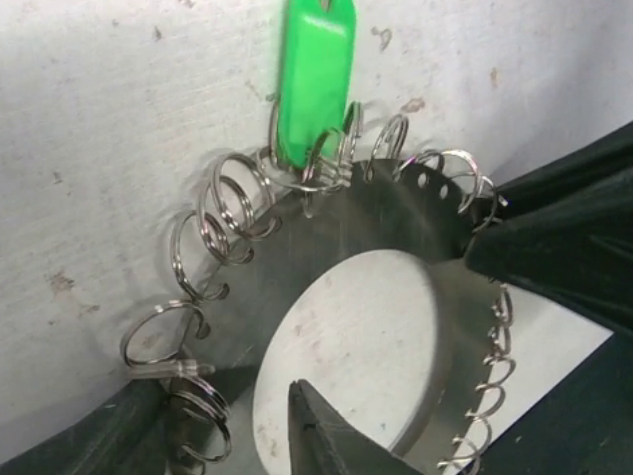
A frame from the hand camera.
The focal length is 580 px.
> Are my finger tips less than 2 inches off from the green-headed tag? Write 1 for yes and 0 for no.
0
